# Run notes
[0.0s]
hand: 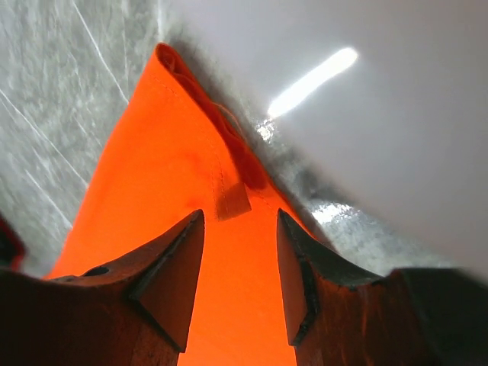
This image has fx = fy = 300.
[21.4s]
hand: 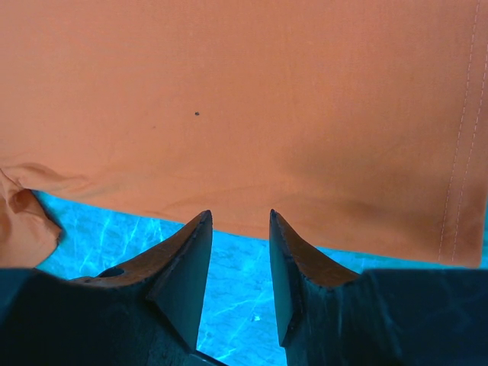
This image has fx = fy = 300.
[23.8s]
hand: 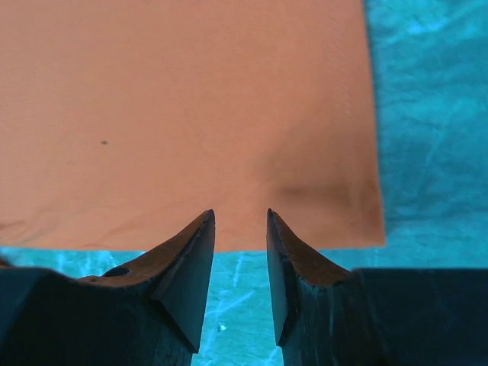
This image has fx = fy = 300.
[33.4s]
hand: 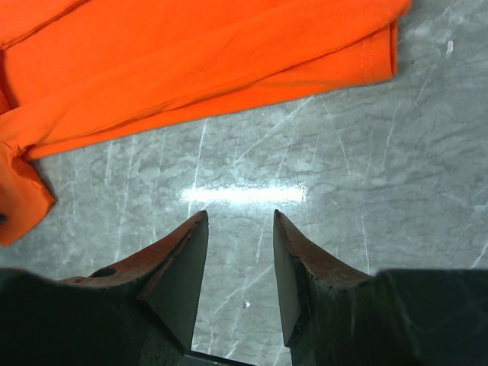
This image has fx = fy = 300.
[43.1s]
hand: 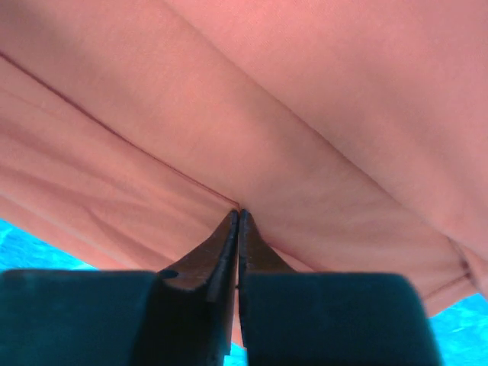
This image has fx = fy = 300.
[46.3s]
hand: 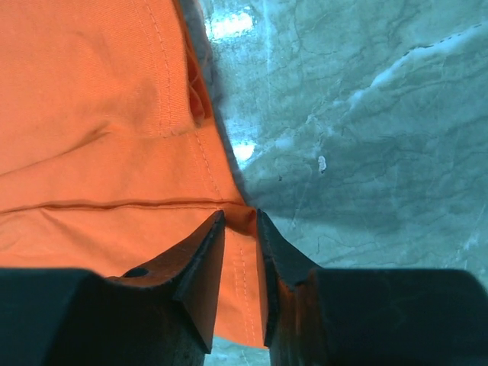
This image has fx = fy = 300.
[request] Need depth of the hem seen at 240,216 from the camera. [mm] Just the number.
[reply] 157
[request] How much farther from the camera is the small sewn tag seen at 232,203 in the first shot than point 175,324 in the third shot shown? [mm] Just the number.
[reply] 82
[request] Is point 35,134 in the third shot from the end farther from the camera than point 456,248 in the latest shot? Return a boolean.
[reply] True
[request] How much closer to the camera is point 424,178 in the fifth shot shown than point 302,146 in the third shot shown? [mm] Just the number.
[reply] 27
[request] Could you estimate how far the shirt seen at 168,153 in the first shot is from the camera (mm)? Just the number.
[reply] 185
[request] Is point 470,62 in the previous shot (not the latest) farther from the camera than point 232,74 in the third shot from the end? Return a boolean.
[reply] False
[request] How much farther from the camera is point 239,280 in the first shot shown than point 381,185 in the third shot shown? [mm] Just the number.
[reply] 49
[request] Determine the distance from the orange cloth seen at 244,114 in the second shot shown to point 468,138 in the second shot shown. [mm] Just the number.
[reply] 122
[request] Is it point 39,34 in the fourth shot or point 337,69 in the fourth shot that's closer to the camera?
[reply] point 337,69 in the fourth shot
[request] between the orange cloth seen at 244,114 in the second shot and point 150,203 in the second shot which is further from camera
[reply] point 150,203 in the second shot
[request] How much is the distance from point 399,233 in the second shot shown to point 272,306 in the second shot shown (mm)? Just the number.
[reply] 114
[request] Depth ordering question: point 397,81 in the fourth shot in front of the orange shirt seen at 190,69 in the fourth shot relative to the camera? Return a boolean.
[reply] True
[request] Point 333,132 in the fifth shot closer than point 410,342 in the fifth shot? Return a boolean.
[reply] False
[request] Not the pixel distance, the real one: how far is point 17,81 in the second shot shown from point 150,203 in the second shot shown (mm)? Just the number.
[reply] 170
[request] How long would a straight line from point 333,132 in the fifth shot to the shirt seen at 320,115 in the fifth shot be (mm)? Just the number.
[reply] 10
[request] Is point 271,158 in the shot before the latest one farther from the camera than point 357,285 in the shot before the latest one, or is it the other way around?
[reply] point 271,158 in the shot before the latest one
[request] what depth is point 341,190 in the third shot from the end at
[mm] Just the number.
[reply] 232
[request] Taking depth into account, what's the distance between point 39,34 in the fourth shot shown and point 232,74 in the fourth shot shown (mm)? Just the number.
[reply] 226
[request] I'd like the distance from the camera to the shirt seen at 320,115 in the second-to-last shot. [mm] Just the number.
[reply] 119
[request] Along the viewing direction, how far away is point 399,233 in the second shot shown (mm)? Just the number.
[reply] 175
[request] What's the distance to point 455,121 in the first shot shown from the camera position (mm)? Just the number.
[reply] 105
